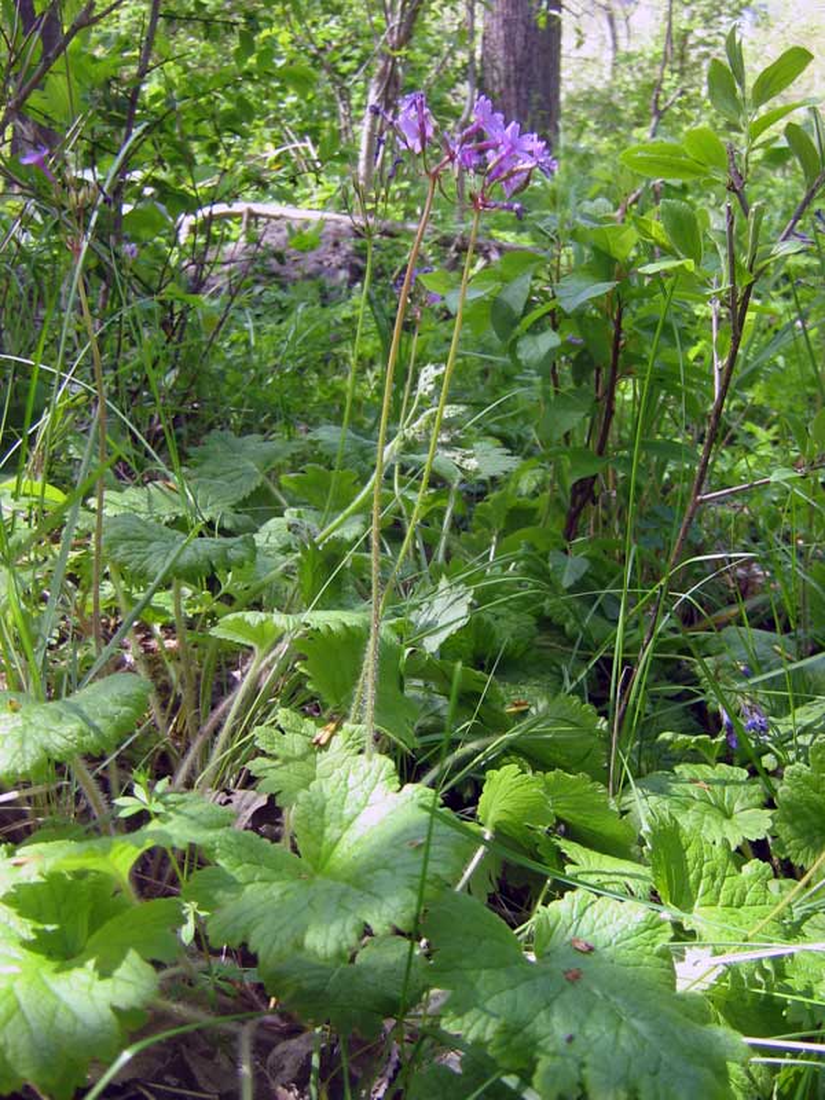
Is the thin twig at [602, 436] or is the purple flower cluster at [480, 146] the farther one from the camera?
The thin twig
Camera-to-hairy flower stalk at [495, 169] range (centimetres)? Round it. Write numbers in words.
Sixty-two centimetres
Depth to the broad oval leaf at [663, 161], please. (in centimetres) Round it. Write numbers in words.
Sixty-eight centimetres
How much distance lies between pixel [424, 894] and the green stem at [381, 461], point to point (centimetres)? Round it. Write numbers in words.
Seventeen centimetres
Kindly provide the distance between the hairy flower stalk at [495, 169] and the purple flower cluster at [480, 146]. (in centimetres) Round it. Write numbers in words.
One centimetre
How far apart are the thin twig at [602, 436] and the broad oval leaf at [663, 161] in real space, point to point (centimetres)? Round it. Write numbers in words.
Twenty-one centimetres
